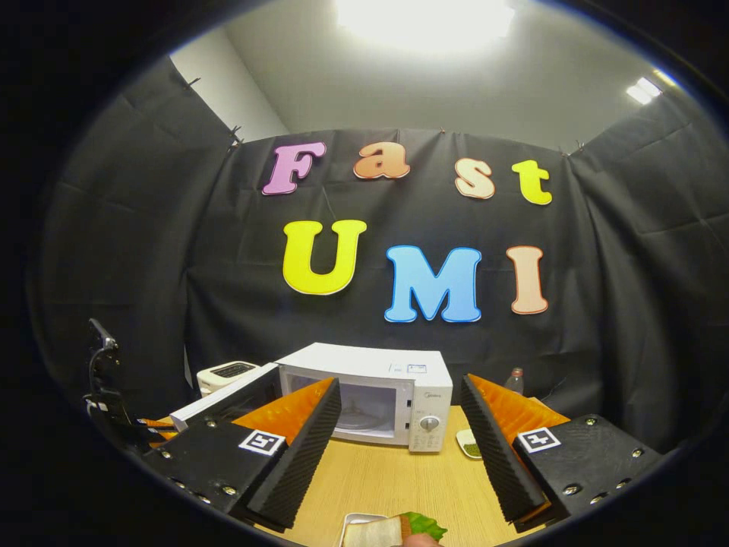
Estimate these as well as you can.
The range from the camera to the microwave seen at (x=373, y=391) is five hundred sixty-three millimetres.
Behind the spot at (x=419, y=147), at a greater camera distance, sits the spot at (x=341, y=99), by nine hundred forty-two millimetres.
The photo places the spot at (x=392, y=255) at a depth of eight hundred sixty-seven millimetres.
